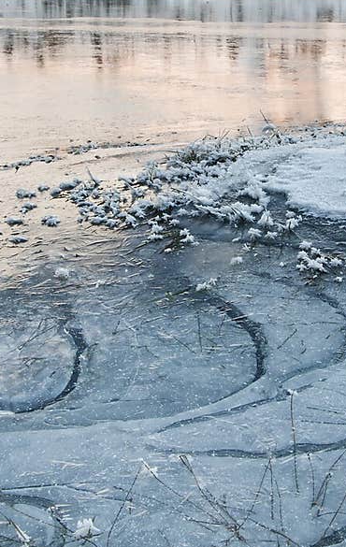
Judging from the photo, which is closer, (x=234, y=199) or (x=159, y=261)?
(x=159, y=261)

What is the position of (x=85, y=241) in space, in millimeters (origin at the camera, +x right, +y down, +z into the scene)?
(-653, -247, 5429)

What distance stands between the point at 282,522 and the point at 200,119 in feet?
24.2

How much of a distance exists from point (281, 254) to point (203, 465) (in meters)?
2.51

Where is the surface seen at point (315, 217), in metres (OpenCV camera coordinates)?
(1.18, -0.47, 5.86)

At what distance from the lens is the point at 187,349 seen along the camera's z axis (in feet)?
12.8

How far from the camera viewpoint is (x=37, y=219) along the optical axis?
19.3 feet

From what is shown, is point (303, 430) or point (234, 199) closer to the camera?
point (303, 430)

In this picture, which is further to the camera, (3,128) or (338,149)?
(3,128)

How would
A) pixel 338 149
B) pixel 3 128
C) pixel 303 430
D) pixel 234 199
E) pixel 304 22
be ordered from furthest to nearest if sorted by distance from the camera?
pixel 304 22 → pixel 3 128 → pixel 338 149 → pixel 234 199 → pixel 303 430

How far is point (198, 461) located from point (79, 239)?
282cm

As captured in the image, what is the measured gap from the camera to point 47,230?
18.5ft

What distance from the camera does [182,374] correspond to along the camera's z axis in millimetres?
3657

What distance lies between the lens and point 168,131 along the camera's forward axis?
28.8ft

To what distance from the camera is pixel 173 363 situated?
12.4 feet

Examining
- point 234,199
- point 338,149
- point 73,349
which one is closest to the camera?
point 73,349

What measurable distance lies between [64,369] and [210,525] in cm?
137

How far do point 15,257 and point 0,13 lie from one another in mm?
22982

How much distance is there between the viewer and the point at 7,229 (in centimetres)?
565

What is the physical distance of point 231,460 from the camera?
2966mm

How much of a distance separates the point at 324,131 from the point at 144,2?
2560 cm

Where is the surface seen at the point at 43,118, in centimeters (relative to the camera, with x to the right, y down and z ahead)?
(-170, -206, 946)

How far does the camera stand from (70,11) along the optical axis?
26671mm
